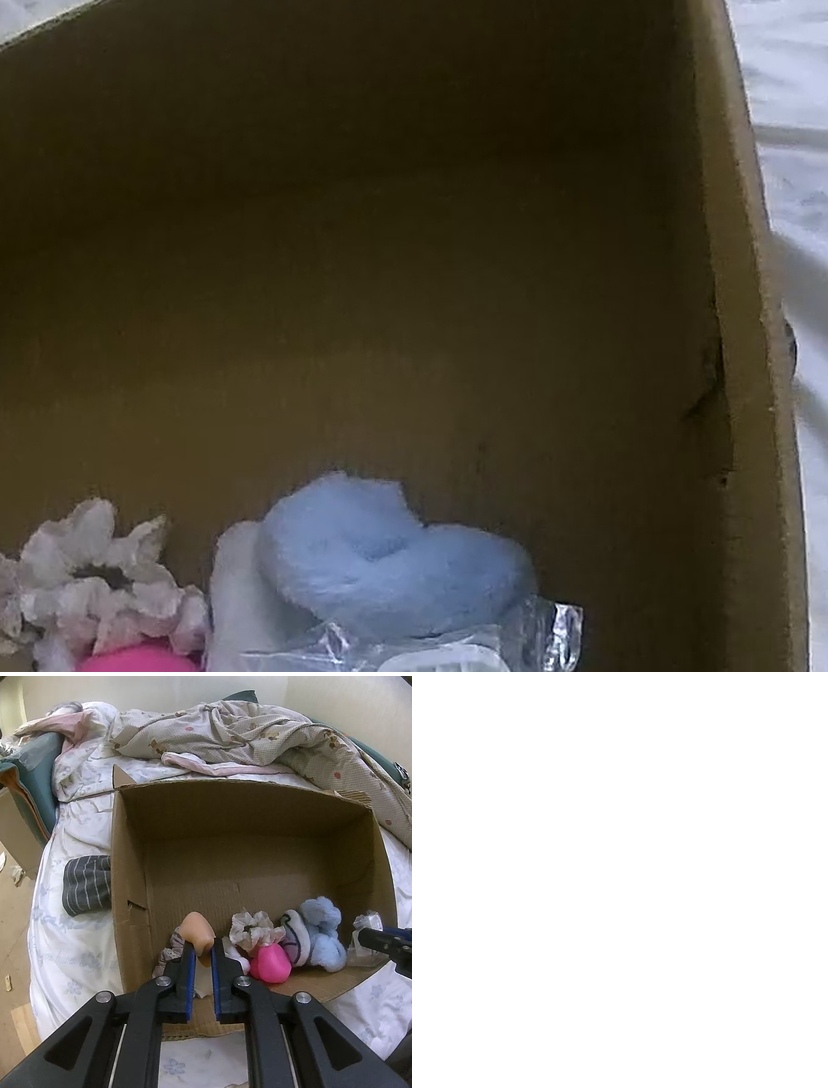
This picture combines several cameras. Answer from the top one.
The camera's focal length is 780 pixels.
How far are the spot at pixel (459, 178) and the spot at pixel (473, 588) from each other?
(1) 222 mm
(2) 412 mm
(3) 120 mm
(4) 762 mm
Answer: 3
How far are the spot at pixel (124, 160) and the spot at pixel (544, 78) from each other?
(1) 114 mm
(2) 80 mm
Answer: 1
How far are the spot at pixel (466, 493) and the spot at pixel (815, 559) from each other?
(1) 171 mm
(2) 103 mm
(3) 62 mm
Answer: 2
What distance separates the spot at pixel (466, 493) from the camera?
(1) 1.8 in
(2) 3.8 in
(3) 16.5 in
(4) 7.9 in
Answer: 4
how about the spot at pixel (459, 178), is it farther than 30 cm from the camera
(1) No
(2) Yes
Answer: 1
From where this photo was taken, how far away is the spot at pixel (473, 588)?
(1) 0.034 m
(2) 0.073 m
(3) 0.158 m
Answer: 3
